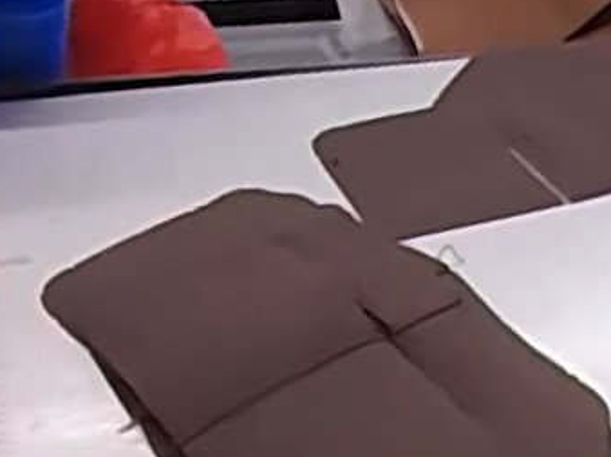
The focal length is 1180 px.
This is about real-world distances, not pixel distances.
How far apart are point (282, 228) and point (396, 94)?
150 millimetres

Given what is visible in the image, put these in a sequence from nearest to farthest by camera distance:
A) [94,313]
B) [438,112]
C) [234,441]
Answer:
[234,441]
[94,313]
[438,112]

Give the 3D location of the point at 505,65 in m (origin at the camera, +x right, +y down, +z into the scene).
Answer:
(0.107, -0.087, 0.645)

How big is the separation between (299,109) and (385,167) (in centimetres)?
6.6

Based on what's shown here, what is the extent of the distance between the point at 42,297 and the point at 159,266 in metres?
0.050

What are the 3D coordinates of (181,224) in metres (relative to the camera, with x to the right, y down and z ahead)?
(-0.055, -0.002, 0.525)

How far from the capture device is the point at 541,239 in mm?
542

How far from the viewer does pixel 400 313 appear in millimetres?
463

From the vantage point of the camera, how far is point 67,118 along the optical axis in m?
0.597

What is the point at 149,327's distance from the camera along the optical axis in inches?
18.29

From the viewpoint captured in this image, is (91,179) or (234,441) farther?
(91,179)

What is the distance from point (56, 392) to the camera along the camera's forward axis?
44.1 cm

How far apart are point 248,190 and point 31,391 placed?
15.3 centimetres

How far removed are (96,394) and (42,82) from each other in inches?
8.89

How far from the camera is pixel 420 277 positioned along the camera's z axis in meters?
0.485

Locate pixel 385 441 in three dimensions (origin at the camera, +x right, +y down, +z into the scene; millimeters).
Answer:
(29, 76, 422)

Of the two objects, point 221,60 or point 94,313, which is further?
point 221,60

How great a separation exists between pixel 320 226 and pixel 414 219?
0.046m

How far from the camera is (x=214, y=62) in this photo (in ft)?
2.197

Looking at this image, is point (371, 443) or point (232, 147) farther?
point (232, 147)

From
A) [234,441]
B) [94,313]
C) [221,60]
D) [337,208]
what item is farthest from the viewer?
[221,60]

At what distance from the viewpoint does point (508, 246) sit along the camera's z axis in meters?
0.540

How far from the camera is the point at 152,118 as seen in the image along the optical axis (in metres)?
0.598
